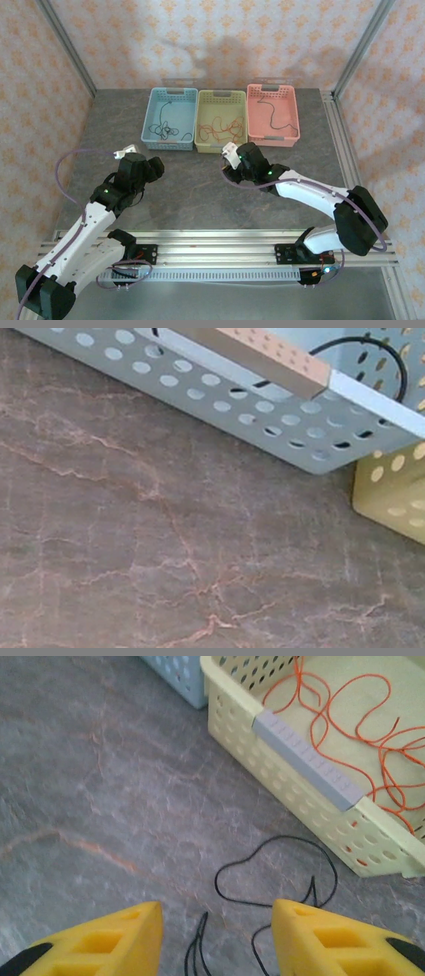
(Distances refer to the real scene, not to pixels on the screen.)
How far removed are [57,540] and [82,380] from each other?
3.24 inches

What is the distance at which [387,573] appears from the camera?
1.106 feet

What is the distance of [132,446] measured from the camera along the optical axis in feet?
0.935

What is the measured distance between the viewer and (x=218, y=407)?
290 mm

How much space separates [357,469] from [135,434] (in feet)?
0.431

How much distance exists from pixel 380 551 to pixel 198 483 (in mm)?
115

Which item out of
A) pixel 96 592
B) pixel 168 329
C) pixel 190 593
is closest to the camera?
pixel 168 329

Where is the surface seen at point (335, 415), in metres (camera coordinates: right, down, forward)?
(0.054, -0.033, 0.273)

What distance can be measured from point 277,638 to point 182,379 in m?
0.132

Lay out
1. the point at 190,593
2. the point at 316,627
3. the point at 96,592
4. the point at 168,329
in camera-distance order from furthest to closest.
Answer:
the point at 316,627 > the point at 190,593 > the point at 96,592 > the point at 168,329

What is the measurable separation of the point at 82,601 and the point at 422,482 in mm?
168

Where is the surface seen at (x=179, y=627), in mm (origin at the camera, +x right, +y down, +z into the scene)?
(-16, 64, 266)

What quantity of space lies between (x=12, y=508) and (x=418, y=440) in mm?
182

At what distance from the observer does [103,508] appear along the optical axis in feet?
0.875

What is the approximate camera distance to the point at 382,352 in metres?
0.335

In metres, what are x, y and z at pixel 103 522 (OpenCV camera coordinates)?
(-0.050, 0.016, 0.265)

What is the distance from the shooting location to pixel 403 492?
12.02 inches

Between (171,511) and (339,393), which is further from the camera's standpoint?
(171,511)

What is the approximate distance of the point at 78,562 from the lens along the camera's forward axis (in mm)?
253

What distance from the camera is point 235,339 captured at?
0.224 m

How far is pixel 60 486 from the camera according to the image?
0.260 m

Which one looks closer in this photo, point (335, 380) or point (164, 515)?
point (335, 380)

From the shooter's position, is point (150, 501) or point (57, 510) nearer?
point (57, 510)
